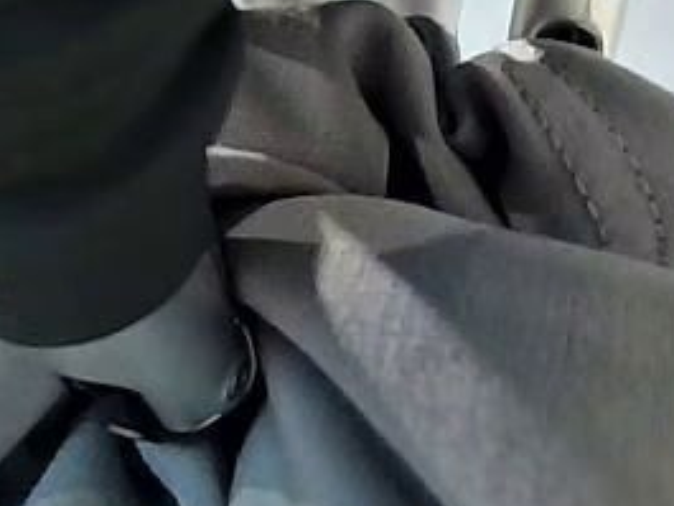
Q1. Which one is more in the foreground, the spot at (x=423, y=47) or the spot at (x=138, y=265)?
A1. Pretty sure it's the spot at (x=138, y=265).

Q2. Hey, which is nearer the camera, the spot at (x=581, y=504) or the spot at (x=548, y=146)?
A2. The spot at (x=581, y=504) sits closer.

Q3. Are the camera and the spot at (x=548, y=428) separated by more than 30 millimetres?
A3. Yes

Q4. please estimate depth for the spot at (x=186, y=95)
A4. 63 millimetres or so.

